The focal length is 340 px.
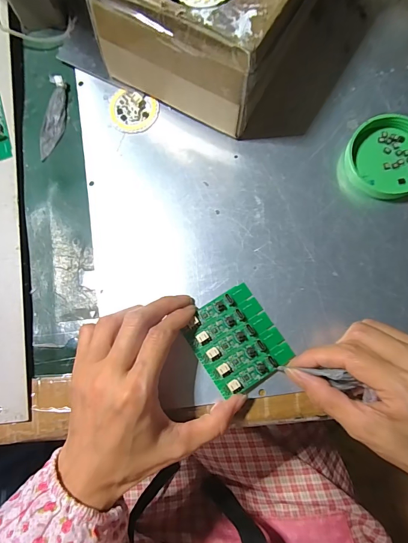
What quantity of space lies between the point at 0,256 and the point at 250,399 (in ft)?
0.761

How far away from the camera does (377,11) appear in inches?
12.92

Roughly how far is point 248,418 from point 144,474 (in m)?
0.085

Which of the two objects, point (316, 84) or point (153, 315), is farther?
point (316, 84)

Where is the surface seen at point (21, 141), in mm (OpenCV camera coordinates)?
(-159, -111, 309)

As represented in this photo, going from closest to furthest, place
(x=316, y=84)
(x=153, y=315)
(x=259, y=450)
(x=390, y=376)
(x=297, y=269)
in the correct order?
(x=390, y=376) → (x=153, y=315) → (x=297, y=269) → (x=316, y=84) → (x=259, y=450)

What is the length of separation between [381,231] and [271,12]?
167mm

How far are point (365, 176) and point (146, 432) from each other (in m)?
0.256

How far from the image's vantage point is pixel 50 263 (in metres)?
0.287

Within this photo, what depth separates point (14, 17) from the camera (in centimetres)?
33.4

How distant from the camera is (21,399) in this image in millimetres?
251

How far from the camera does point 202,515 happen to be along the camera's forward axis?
36.2cm

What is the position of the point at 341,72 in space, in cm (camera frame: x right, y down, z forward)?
(11.4, -16.4, 31.7)

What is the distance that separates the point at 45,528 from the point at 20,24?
41.7 centimetres

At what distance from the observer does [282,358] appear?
0.836ft

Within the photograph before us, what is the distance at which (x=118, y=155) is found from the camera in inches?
12.18

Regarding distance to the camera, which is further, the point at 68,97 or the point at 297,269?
the point at 68,97

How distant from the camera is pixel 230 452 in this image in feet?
1.233

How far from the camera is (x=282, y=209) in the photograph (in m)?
0.288

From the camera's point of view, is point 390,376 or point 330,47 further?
point 330,47

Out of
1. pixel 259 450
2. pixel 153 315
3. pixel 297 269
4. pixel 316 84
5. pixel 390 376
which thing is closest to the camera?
pixel 390 376

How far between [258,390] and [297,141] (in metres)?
0.205

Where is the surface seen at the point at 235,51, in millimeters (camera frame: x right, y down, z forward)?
(19, -134, 233)
